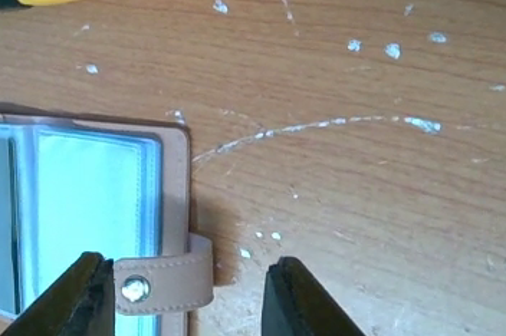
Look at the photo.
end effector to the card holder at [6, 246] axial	130 mm
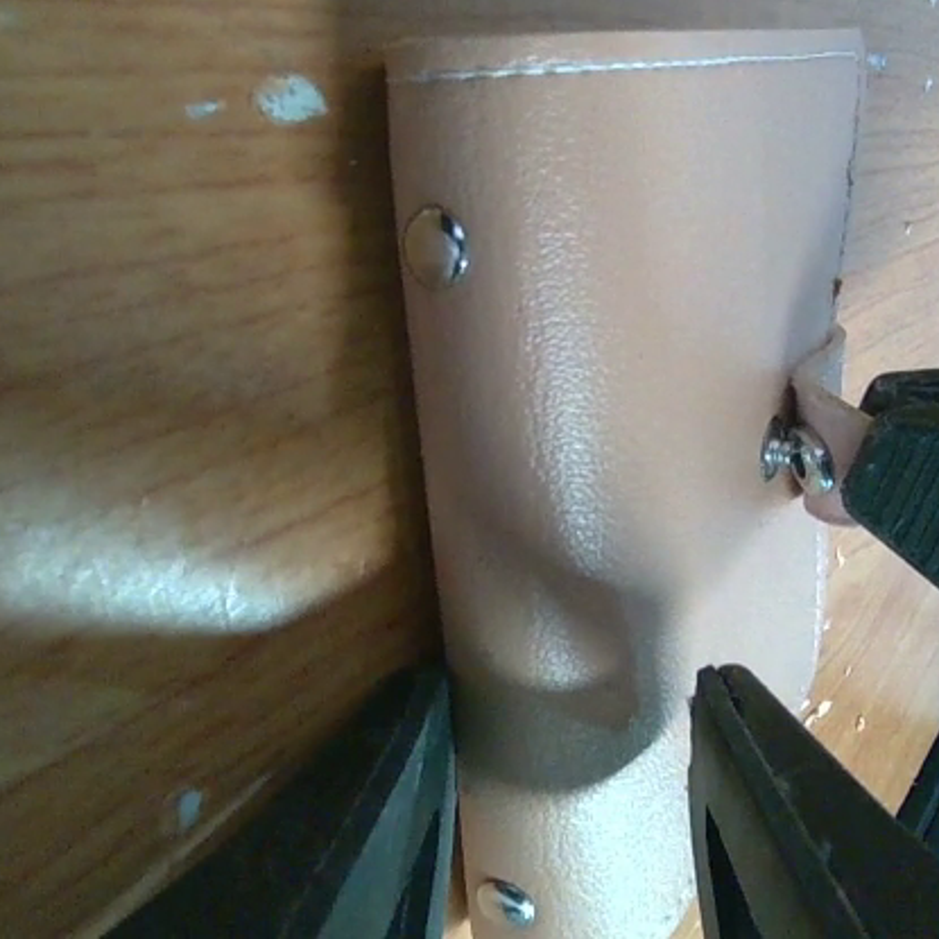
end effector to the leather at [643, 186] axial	10 mm
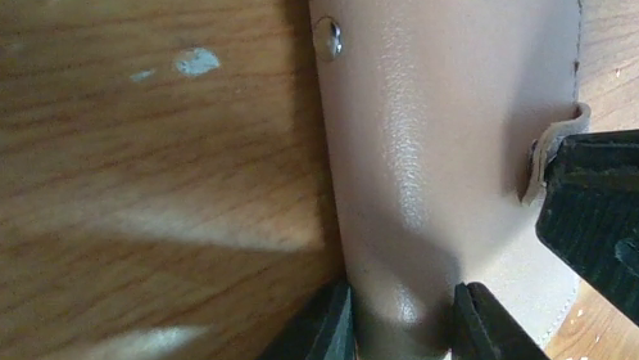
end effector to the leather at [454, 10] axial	13 mm
